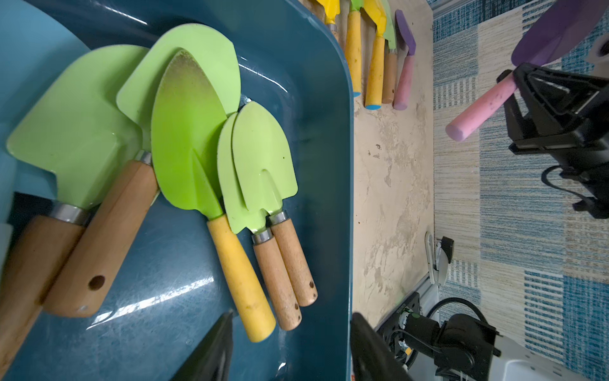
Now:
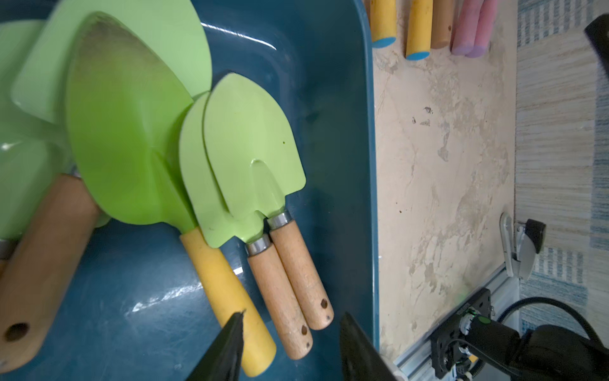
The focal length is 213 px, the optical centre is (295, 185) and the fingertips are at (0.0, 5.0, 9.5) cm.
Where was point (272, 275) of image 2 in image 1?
[274, 259]
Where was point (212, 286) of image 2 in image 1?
[231, 264]
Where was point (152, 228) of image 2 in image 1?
[187, 214]
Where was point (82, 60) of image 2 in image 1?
[167, 79]
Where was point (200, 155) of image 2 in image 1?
[228, 158]
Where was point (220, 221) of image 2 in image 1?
[238, 213]
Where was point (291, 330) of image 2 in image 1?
[287, 304]
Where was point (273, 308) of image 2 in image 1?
[273, 287]
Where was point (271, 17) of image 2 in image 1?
[284, 66]
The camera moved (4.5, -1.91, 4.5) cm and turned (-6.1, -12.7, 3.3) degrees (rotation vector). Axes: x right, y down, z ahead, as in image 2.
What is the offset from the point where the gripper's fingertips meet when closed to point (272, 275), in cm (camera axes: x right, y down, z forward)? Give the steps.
Same point in image 1: (274, 259)
Lens distortion: small
With the camera's turn undone = (274, 259) rotated by (6.1, 12.7, -3.3) degrees = (325, 234)
Parallax in x = 325 - 272 = 53 px
Pixels from centre = 325 - 295 = 30 px
Depth = (focal length * move right - pixels from centre * move ahead) / parallax = (213 * 4.5 - 30 * 4.5) / 53 = (958.5 - 135) / 53 = 823.5 / 53 = 15.5 cm
Right of the camera ≈ -1.7 cm
Down from the camera ≈ 6.2 cm
Offset = (right, down, depth) - fingertips = (-1.7, 6.2, 15.5) - (0.0, 5.0, 9.5) = (-1.7, 1.2, 6.0) cm
Is that point where the fingertips would close? no
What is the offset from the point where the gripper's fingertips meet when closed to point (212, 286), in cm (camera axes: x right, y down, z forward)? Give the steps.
Same point in image 1: (231, 264)
Lens distortion: small
With the camera's turn undone = (231, 264) rotated by (6.1, 12.7, -3.3) degrees = (285, 239)
Parallax in x = 285 - 212 = 73 px
Pixels from centre = 285 - 295 = -10 px
Depth = (focal length * move right - pixels from centre * move ahead) / parallax = (213 * 4.5 - (-10) * 4.5) / 73 = (958.5 - (-45)) / 73 = 1003.5 / 73 = 13.7 cm
Right of the camera ≈ -5.3 cm
Down from the camera ≈ 6.1 cm
Offset = (right, down, depth) - fingertips = (-5.3, 6.1, 13.7) - (0.0, 5.0, 9.5) = (-5.3, 1.1, 4.2) cm
Is that point where the fingertips would close? no
